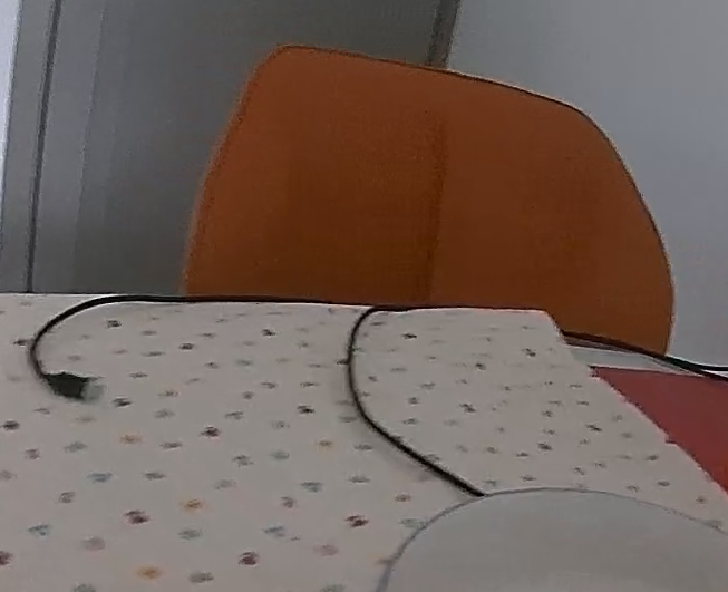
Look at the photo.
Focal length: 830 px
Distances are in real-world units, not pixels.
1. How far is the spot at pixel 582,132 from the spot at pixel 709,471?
44.3 centimetres
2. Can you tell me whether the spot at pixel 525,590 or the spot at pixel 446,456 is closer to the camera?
The spot at pixel 525,590
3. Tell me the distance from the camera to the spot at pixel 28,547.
26.2 centimetres
